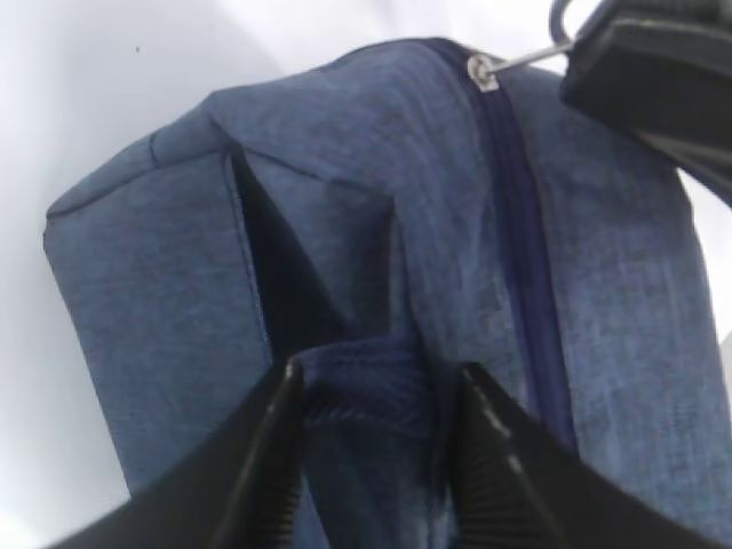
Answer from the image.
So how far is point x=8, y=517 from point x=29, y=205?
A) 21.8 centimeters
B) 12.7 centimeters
B
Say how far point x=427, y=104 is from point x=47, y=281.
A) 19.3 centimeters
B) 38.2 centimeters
A
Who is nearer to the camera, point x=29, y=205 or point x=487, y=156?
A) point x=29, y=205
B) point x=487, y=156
B
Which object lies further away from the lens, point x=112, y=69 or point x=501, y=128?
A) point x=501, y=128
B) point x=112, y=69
B
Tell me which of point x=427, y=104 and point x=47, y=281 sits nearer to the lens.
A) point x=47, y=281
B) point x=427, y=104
B
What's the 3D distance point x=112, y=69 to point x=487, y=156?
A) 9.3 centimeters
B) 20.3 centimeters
B
